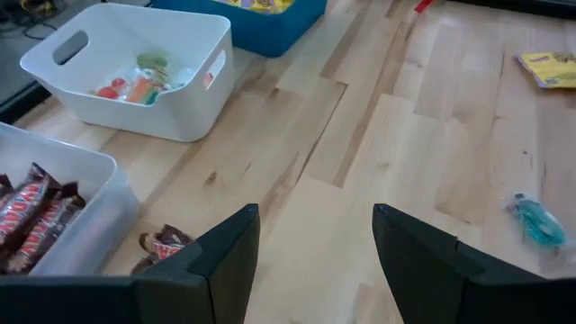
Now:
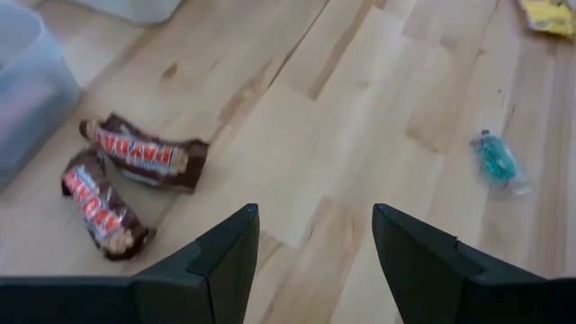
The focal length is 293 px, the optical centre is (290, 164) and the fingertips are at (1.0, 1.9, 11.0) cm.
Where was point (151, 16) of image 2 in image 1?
[194, 135]
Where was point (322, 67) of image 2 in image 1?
[343, 156]
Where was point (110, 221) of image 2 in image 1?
out of view
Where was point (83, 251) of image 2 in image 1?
out of view
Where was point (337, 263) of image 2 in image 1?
out of view
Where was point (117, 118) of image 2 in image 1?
[170, 229]
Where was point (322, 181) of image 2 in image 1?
[358, 267]
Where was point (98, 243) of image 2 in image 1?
out of view
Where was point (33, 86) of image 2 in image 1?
[106, 212]
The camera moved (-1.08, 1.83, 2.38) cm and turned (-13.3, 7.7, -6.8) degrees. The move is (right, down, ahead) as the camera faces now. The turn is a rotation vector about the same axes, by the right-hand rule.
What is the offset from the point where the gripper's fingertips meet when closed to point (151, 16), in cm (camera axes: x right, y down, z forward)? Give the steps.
In image 1: (194, 135)
Lens distortion: small, but the shift is too small to rely on once the turn is undone
Estimated depth ≈ 26.9 cm
Right of the camera ≈ -12.9 cm
Down from the camera ≈ -13.8 cm
Offset = (right, down, depth) - fingertips = (-12.9, -13.8, 26.9) - (1.0, 1.9, 11.0) = (-13.9, -15.7, 15.9) cm
Between the fingers? no
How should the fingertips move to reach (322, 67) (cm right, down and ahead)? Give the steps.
In image 1: (343, 156)
Lens distortion: small
Corrected for the turn = (343, 156) rotated by (13.3, -7.7, 6.8) degrees = (309, 91)
Parallax in y = 91 - 67 = 24 px
Pixels from centre = 91 - 164 = -73 px
Depth = (focal length × move down - pixels from centre × move ahead) / parallax = (293 × 1.83 - (-73) × 2.38) / 24 = (536.19 - (-173.74)) / 24 = 709.93 / 24 = 29.6 cm
Right of the camera = (x - centre x) × depth / focal length = (322 - 290) × 29.6 / 293 = 3.2 cm
Down from the camera = (y - centre y) × depth / focal length = (67 - 164) × 29.6 / 293 = -9.8 cm
Offset = (right, down, depth) - fingertips = (3.2, -9.8, 29.6) - (1.0, 1.9, 11.0) = (2.2, -11.7, 18.6) cm
Between the fingers? no
